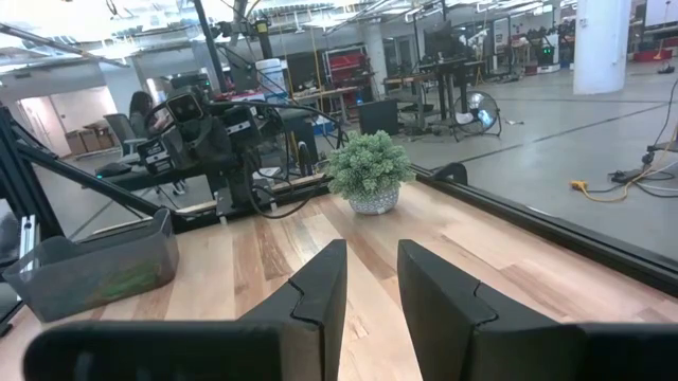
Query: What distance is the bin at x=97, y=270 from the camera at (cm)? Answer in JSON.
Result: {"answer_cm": 47.4}
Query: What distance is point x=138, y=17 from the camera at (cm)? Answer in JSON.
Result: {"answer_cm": 356.9}
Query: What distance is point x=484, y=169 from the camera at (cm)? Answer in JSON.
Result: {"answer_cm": 328.6}
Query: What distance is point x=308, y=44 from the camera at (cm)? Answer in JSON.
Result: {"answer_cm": 395.0}
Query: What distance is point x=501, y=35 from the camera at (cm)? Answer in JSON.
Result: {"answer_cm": 425.6}
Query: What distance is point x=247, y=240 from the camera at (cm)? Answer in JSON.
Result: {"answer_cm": 61.1}
